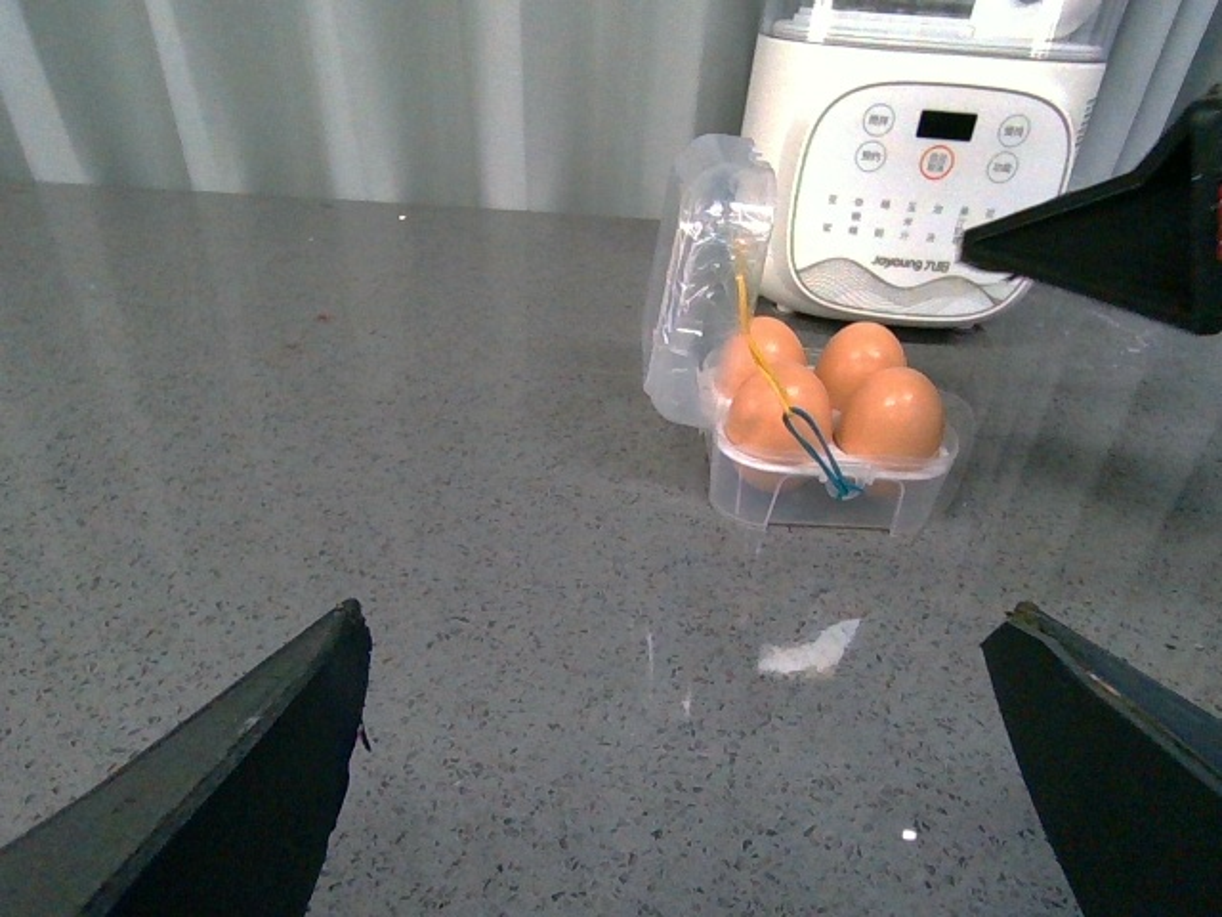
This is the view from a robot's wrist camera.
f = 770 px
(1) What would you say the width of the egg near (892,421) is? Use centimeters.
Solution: That'd be about 3.9 centimeters.
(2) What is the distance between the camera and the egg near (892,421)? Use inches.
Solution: Close to 11.8 inches.
